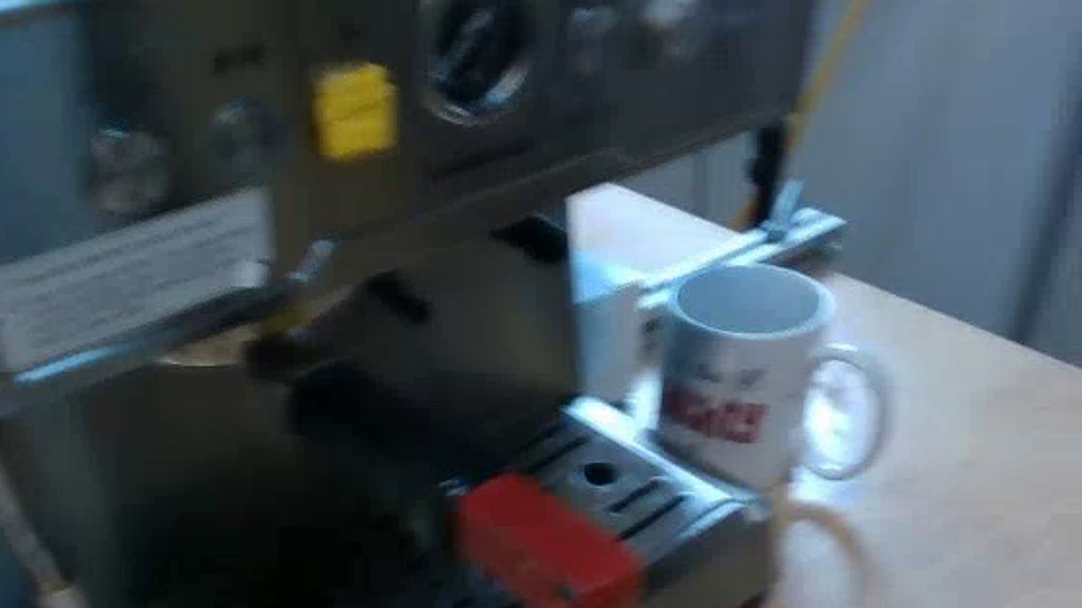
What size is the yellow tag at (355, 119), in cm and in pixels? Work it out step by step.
Actual span ~ 2.4 cm
Edges: (355, 64), (355, 161)
Apparent span = 161 - 64 = 97 px
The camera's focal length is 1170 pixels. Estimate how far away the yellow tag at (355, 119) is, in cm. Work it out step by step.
Depth = focal length * actual span / apparent span = 1170 * 2.4 / 97 = 28.9 cm
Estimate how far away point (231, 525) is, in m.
0.476
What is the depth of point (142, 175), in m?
0.268
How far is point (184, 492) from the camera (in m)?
0.453
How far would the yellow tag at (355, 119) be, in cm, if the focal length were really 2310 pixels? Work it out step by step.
Depth = focal length * actual span / apparent span = 2310 * 2.4 / 97 = 57.2 cm
